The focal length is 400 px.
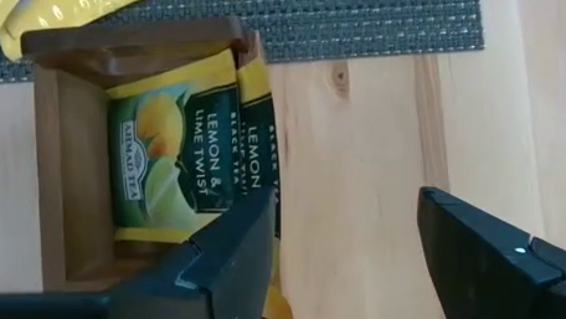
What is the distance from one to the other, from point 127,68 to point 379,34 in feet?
0.372

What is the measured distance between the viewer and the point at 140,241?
0.162 metres

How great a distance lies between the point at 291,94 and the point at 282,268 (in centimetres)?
8.1

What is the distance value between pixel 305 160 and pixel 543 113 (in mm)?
119

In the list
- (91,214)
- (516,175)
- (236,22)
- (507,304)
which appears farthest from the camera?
(516,175)

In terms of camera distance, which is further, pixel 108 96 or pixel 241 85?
pixel 108 96

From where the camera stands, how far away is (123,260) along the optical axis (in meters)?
0.165

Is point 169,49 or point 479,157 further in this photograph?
point 479,157

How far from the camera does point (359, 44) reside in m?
0.189

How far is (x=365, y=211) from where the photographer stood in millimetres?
188

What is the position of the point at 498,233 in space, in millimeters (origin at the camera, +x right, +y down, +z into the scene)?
(42, 14, 75)

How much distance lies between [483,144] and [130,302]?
0.614ft

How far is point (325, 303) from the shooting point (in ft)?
0.616

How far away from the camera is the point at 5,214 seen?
191mm

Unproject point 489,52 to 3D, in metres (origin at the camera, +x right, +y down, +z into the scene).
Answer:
(0.102, -0.053, 0.188)

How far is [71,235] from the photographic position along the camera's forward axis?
148 millimetres

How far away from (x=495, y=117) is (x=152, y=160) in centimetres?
15.7

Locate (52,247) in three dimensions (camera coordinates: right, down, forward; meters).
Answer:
(-0.079, 0.030, 0.146)

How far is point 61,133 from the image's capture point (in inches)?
5.75

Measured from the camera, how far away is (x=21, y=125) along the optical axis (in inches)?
7.52

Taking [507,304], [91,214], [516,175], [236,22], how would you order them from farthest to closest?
1. [516,175]
2. [91,214]
3. [236,22]
4. [507,304]

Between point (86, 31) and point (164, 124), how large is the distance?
0.040 metres
